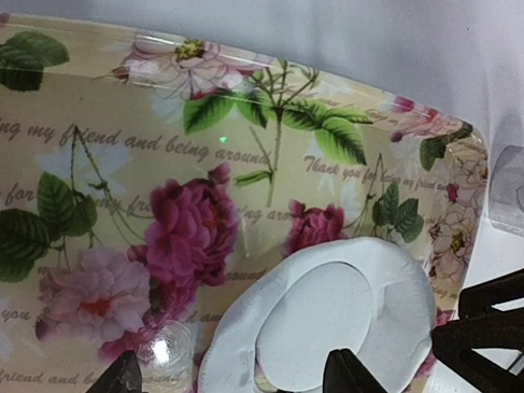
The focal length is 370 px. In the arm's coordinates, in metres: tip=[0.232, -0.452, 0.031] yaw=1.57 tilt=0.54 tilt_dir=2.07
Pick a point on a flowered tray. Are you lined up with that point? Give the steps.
Flowered tray: at (109, 178)
Going straight down, the gripper lands at: (215, 338)
Gap right in the image: about -0.026 m
Gap up in the image: about 0.053 m
Image right, in the arm's axes = (cos(yaw), sin(yaw)) = (cos(1.57), sin(1.57)) = (0.001, 1.000)
Image up, in the arm's axes = (-sin(yaw), cos(yaw)) = (-1.000, 0.001)
Move = gap right * image right + gap up * image up = -0.026 * (0.001, 1.000) + 0.053 * (-1.000, 0.001) = (-0.053, -0.026) m
Target = tip + move = (0.232, -0.452) + (-0.053, -0.026) = (0.179, -0.478) m
Distance to move = sqrt((-0.053)^2 + (-0.026)^2) = 0.059 m
Lined up (within 0.02 m)? 0.059 >= 0.02, so no
